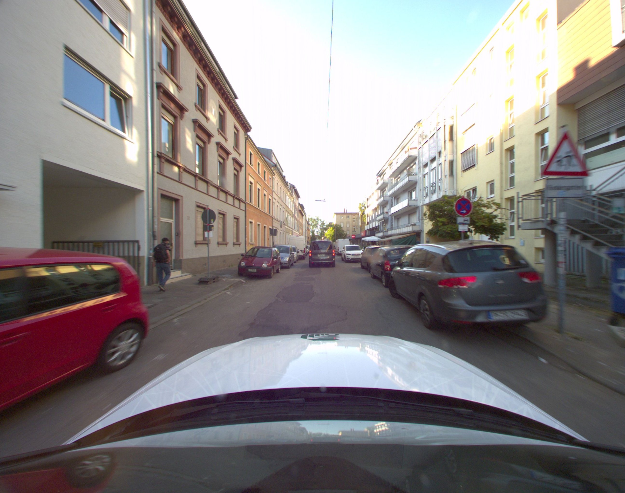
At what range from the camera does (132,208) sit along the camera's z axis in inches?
321

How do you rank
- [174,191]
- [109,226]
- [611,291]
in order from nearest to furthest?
[611,291] → [109,226] → [174,191]

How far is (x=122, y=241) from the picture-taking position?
819 cm

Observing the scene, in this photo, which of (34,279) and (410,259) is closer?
(34,279)

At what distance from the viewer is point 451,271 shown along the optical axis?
3797 mm

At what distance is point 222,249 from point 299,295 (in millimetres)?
9031

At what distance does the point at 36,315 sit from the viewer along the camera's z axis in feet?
7.12

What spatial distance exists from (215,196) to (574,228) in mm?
15199

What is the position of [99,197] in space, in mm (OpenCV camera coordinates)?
(-7607, -1640, 8198)

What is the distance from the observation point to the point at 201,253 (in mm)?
11949

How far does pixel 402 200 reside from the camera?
30.9 meters

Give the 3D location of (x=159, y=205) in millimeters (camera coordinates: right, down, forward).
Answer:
(-5989, -1495, 8902)

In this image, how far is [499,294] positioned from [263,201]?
23.5 meters

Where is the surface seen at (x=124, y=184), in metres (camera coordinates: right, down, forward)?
(-5.99, -1.87, 7.29)

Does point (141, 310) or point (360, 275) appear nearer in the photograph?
point (141, 310)

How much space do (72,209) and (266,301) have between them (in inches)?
308

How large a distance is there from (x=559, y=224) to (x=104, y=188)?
49.1ft

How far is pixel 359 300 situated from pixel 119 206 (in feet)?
28.6

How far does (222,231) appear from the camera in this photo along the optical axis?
14.8 meters

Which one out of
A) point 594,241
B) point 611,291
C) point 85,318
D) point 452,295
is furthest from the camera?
point 594,241

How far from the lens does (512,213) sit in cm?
1353

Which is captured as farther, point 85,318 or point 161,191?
point 161,191

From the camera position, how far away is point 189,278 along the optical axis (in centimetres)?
1018
